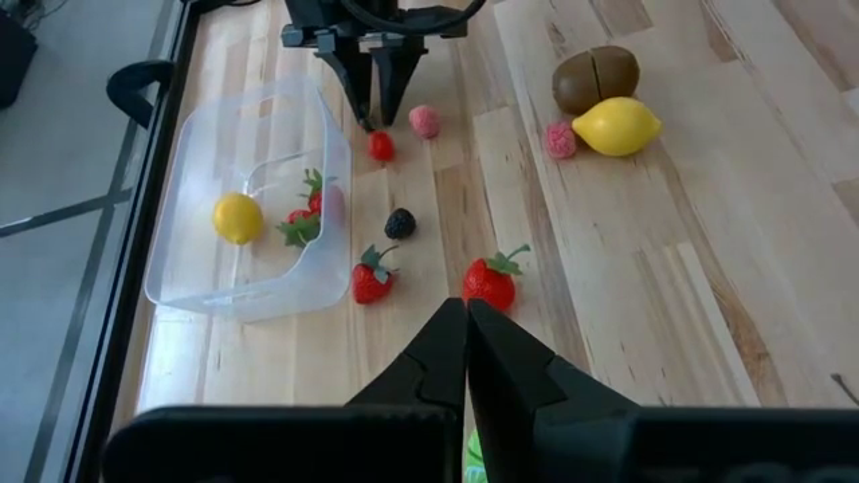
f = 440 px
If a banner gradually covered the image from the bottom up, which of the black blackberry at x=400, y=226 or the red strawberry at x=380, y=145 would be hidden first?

the black blackberry

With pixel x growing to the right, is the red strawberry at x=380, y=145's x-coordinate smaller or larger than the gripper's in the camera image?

smaller

